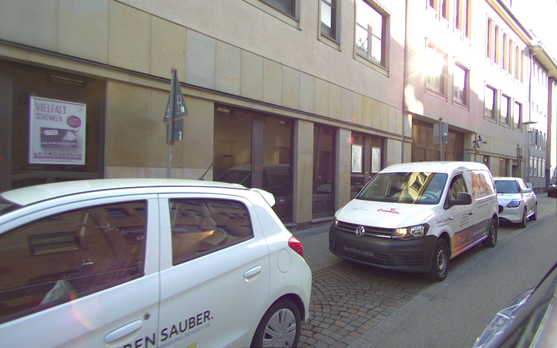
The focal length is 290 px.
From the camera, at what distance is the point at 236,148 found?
6.27m

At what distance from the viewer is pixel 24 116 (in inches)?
149

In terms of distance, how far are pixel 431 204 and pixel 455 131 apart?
13737 millimetres

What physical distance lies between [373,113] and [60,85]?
8.51 metres

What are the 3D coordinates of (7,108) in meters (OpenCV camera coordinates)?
(-3.42, -0.77, 3.68)

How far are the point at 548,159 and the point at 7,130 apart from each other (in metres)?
38.1

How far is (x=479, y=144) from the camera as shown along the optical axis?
55.3 feet

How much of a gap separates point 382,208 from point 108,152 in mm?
4294

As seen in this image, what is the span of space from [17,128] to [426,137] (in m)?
14.3

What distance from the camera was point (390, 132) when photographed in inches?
412

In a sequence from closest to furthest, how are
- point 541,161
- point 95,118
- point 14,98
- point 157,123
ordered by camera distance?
point 14,98, point 95,118, point 157,123, point 541,161

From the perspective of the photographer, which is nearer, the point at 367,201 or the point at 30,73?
the point at 30,73

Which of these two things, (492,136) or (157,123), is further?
(492,136)

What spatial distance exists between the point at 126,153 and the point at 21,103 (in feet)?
4.53

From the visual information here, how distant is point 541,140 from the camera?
2580 centimetres

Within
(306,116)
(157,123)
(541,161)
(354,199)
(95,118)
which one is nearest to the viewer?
(95,118)

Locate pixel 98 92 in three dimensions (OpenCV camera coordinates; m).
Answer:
(-2.68, -1.14, 4.36)

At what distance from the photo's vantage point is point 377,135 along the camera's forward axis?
10208mm

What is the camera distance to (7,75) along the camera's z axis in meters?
3.69

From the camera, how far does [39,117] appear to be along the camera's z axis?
394 centimetres

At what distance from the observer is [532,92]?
77.6 feet

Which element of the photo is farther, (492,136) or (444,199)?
(492,136)

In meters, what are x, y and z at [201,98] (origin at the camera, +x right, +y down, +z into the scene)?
(-1.37, -1.30, 5.41)
